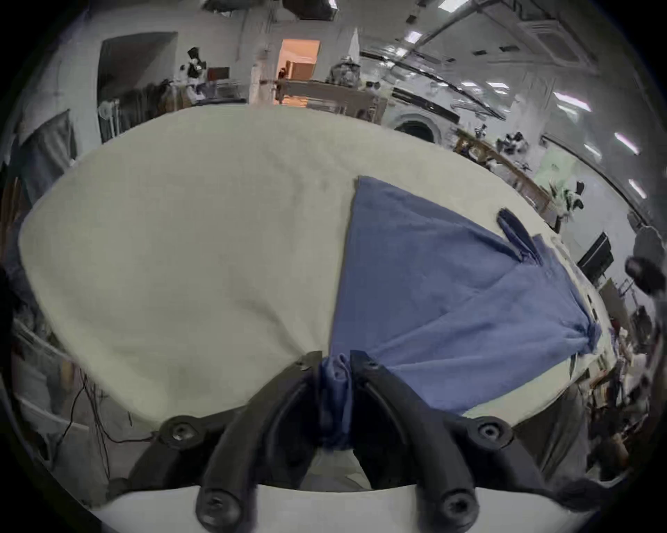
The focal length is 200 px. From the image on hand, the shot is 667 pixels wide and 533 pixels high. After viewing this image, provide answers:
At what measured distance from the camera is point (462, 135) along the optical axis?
1170 millimetres

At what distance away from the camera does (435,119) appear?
1.112m

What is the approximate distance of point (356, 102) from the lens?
1203 millimetres
